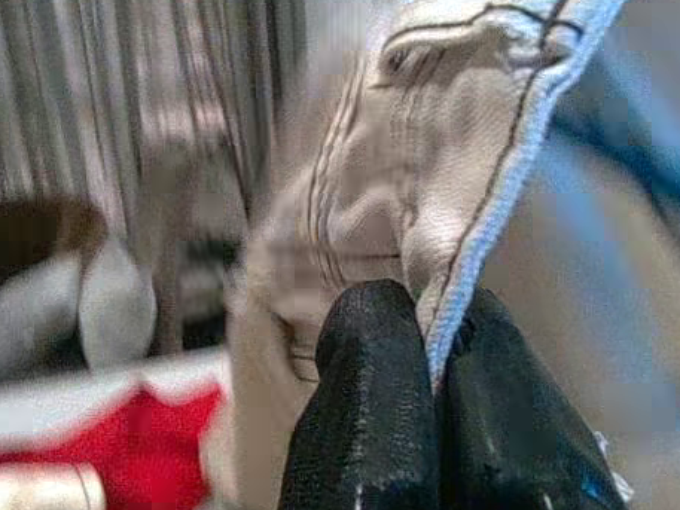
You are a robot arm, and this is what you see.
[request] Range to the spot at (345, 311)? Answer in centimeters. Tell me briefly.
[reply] The spot at (345, 311) is at a depth of 7.5 cm.
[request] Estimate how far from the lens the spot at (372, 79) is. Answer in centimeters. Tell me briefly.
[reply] The spot at (372, 79) has a depth from the camera of 12.8 cm.
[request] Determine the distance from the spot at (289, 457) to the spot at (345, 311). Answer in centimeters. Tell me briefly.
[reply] Straight-line distance, the spot at (289, 457) to the spot at (345, 311): 2.0 cm.
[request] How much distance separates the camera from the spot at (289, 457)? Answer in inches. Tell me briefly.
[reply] The spot at (289, 457) appears at a camera distance of 2.5 in.
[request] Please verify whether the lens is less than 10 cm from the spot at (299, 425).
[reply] yes
